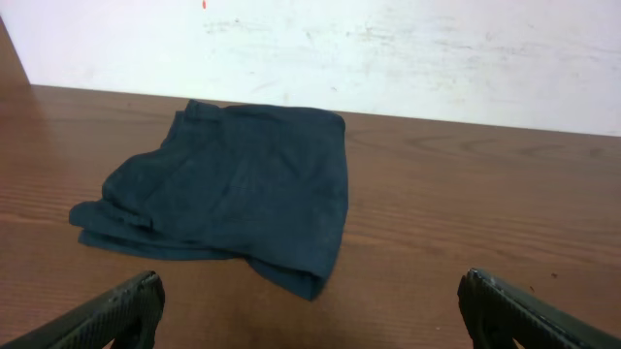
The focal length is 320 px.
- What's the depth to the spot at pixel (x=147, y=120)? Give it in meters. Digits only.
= 0.510
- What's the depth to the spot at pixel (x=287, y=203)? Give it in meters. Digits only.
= 0.331
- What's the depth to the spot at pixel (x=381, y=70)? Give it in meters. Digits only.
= 0.564
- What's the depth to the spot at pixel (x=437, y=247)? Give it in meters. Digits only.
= 0.334
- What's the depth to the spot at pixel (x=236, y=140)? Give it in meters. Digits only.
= 0.398
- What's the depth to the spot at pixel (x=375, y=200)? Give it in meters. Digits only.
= 0.391
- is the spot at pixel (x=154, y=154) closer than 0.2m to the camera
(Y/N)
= N
